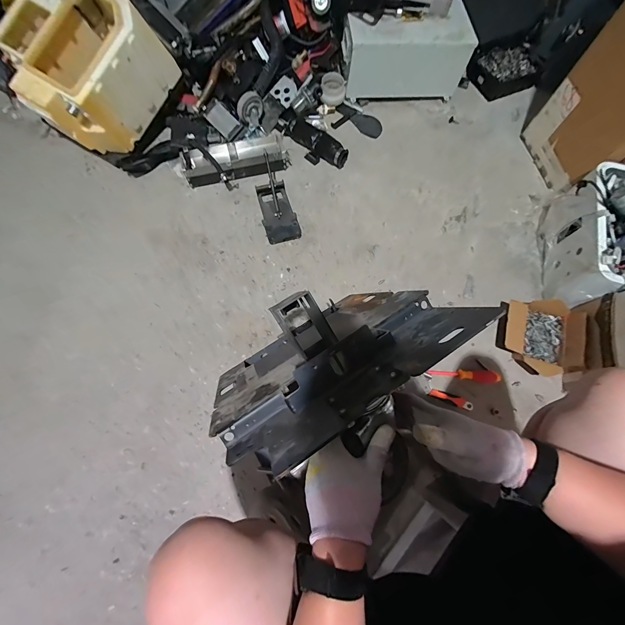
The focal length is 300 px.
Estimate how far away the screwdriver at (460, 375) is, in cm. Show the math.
Opposite edges: (428, 375), (501, 377)
True size across the view: about 20.4 cm
Size in pixels = sqrt((501 - 428)^2 + (377 - 375)^2) = 73 px
Depth = focal length * true size / size in pixels = 300 * 20.4 / 73 = 83.8 cm
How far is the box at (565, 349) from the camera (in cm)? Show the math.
Opposite edges: (503, 340), (586, 340)
True size across the view: about 23.8 cm
Size in pixels = 586 - 503 = 83 px
Depth = focal length * true size / size in pixels = 300 * 23.8 / 83 = 86.0 cm
